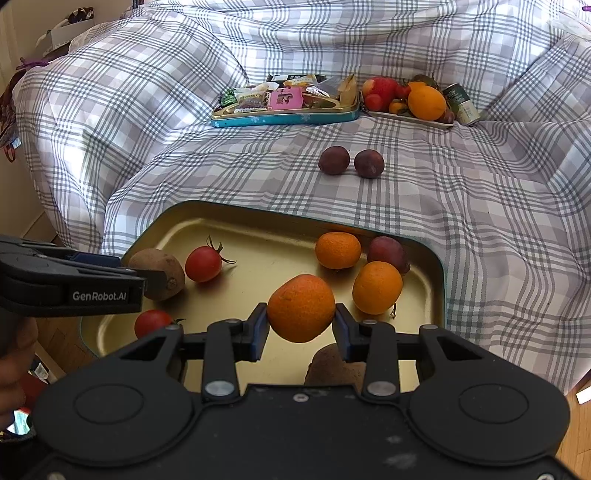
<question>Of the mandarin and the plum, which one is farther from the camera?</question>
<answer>the plum</answer>
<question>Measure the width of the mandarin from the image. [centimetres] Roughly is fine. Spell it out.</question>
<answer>three centimetres</answer>
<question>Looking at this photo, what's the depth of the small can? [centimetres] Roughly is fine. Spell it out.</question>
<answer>forty-six centimetres</answer>
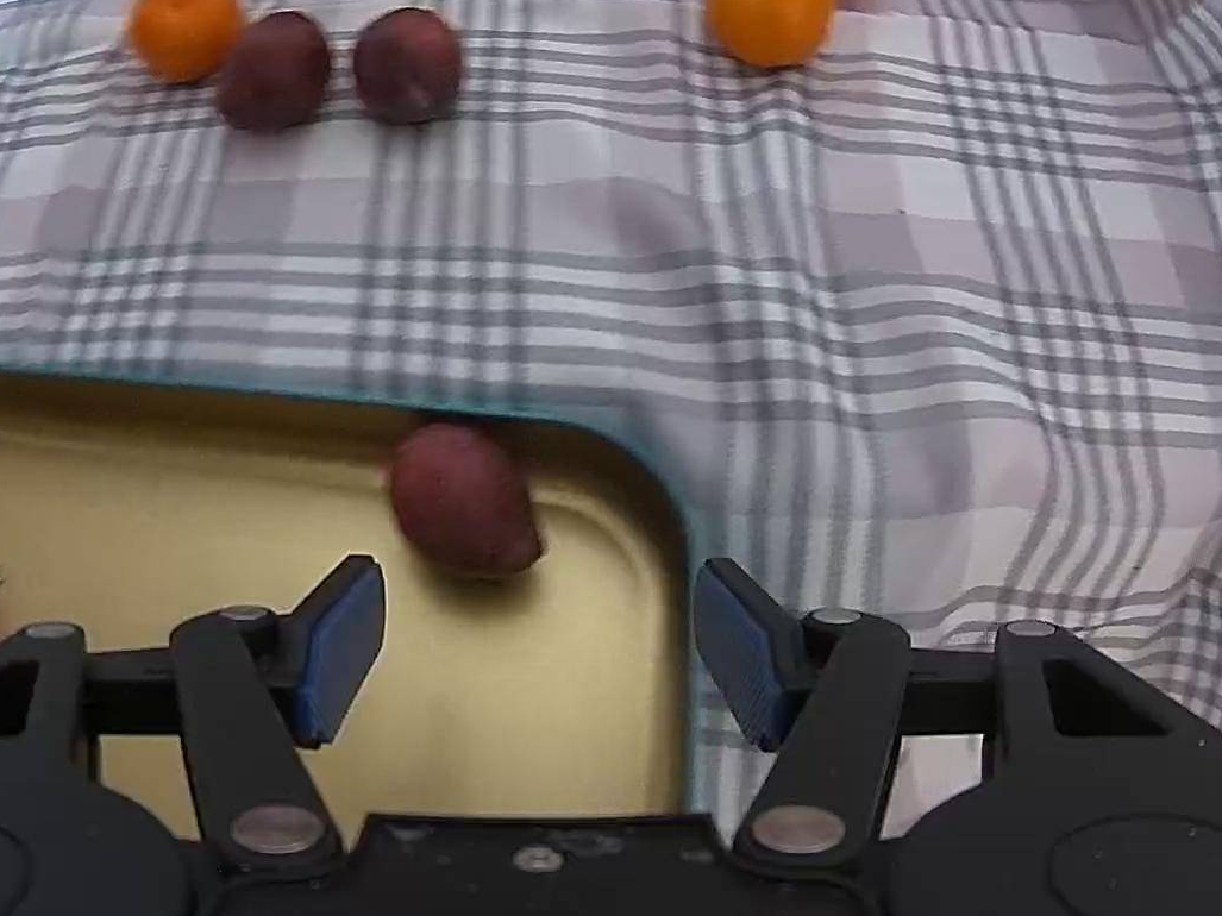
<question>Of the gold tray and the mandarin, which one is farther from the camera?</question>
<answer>the mandarin</answer>
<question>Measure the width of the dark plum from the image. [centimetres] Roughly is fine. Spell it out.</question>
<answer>three centimetres</answer>
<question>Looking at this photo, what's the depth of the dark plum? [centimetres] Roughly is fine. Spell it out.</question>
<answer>twenty-one centimetres</answer>
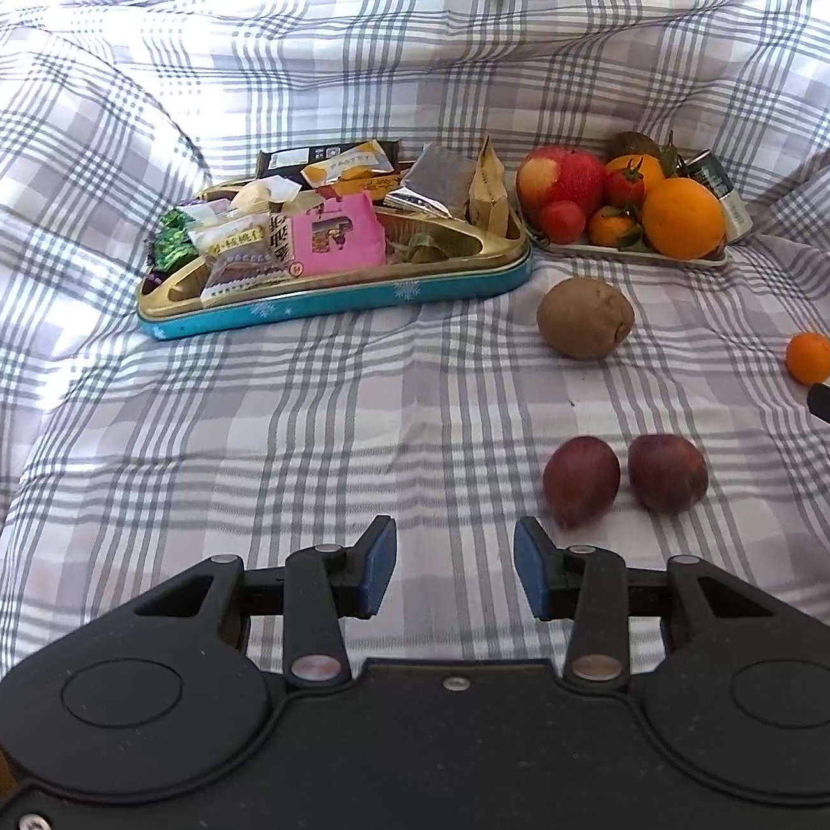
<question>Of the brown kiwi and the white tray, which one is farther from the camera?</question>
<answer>the white tray</answer>
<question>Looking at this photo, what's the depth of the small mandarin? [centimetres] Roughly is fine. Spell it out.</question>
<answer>twenty-six centimetres</answer>
